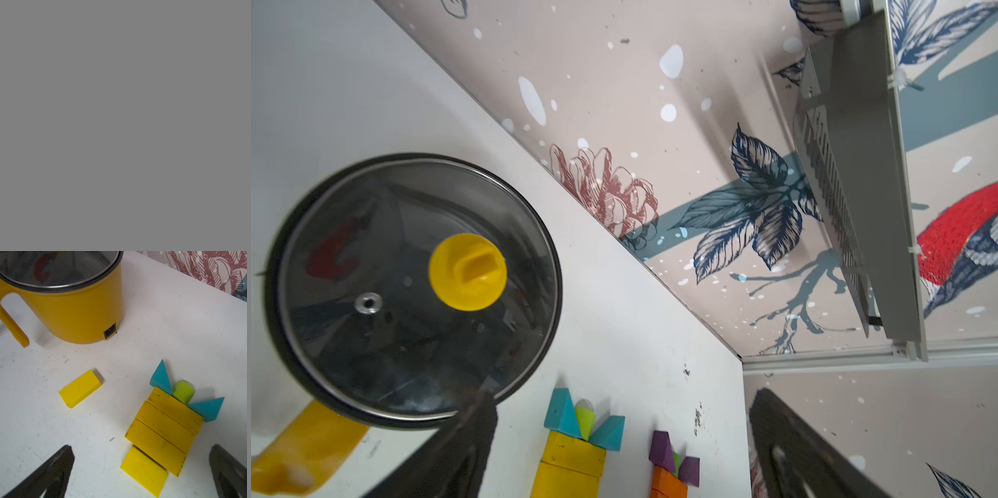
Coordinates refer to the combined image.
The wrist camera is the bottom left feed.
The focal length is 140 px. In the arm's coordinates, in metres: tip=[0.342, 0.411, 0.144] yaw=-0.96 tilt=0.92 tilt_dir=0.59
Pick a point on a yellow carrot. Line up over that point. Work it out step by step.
Yellow carrot: at (165, 422)
Where the gripper would land: (139, 449)
Gap right in the picture ≈ 0.038 m
Gap up in the picture ≈ 0.035 m
Picture right, in the arm's axes = (cos(yaw), sin(yaw)) = (cos(-0.96), sin(-0.96)) = (0.574, -0.819)
Picture up, in the arm's axes = (-sin(yaw), cos(yaw)) = (0.819, 0.574)
Move = gap right · picture right + gap up · picture up = 0.038 · (0.574, -0.819) + 0.035 · (0.819, 0.574) = (0.050, -0.011) m
Goal = tip + move = (0.342, 0.411) + (0.050, -0.011) = (0.392, 0.400) m
Distance to move = √(0.050² + (-0.011)²) = 0.051 m
Lined up to begin with (within 0.02 m)? 0.051 ≥ 0.02, so no
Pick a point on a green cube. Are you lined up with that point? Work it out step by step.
Green cube: at (182, 392)
Where the gripper would land: (139, 449)
Gap right in the picture ≈ 0.071 m
Gap up in the picture ≈ 0.080 m
Picture right, in the arm's axes = (cos(yaw), sin(yaw)) = (cos(-0.96), sin(-0.96)) = (0.574, -0.819)
Picture up, in the arm's axes = (-sin(yaw), cos(yaw)) = (0.819, 0.574)
Move = gap right · picture right + gap up · picture up = 0.071 · (0.574, -0.819) + 0.080 · (0.819, 0.574) = (0.106, -0.012) m
Goal = tip + move = (0.342, 0.411) + (0.106, -0.012) = (0.448, 0.399) m
Distance to move = √(0.106² + (-0.012)²) = 0.107 m
Lined up (within 0.02 m)? 0.107 ≥ 0.02, so no
